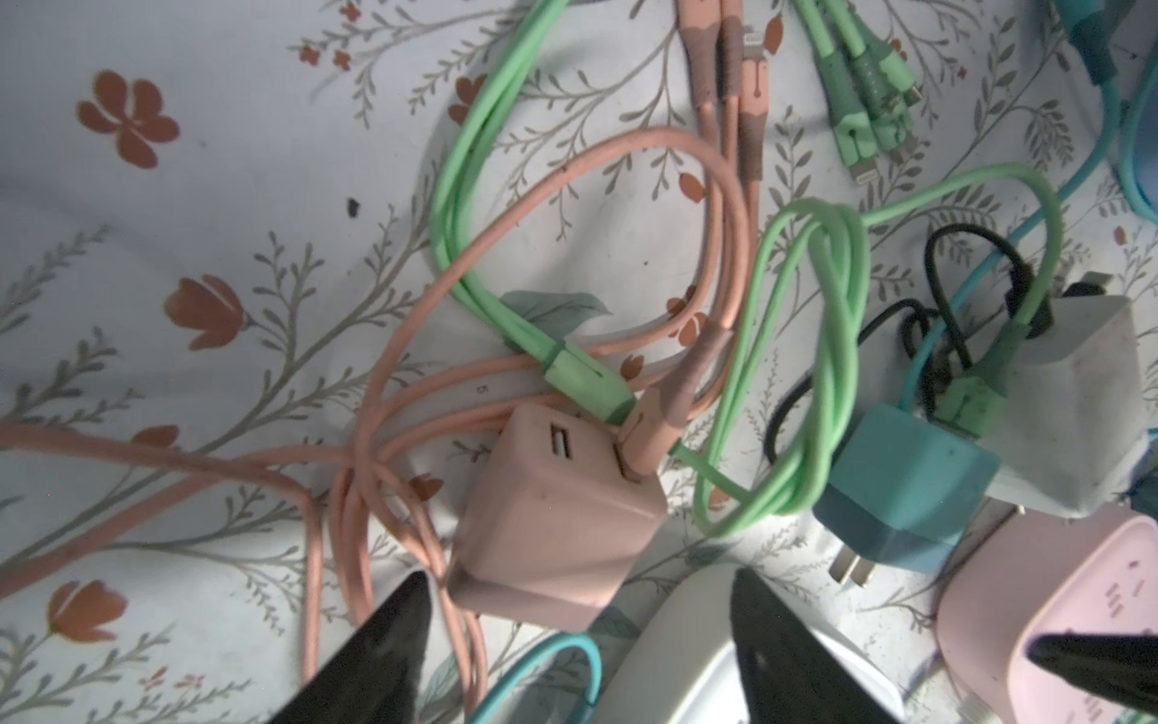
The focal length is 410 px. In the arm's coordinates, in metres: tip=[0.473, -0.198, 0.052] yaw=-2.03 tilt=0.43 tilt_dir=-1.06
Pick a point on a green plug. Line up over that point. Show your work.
Green plug: pixel (850, 122)
Going straight down, the gripper lands at: (572, 588)
Error right in the picture ≈ 0.098 m
Error up in the picture ≈ 0.116 m
Picture right, in the arm's axes = (cos(yaw), sin(yaw)) = (cos(-2.03), sin(-2.03)) = (-0.443, -0.896)
Picture up, in the arm's axes = (-sin(yaw), cos(yaw)) = (0.896, -0.443)
Move = error right · picture right + error up · picture up = 0.098 · (-0.443, -0.896) + 0.116 · (0.896, -0.443) = (0.061, -0.139) m
New position = tip + move = (0.473, -0.198) + (0.061, -0.139) = (0.534, -0.337) m
Distance to move = √(0.061² + (-0.139)²) = 0.152 m
Lined up already (within 0.02 m)? 0.152 ≥ 0.02, so no
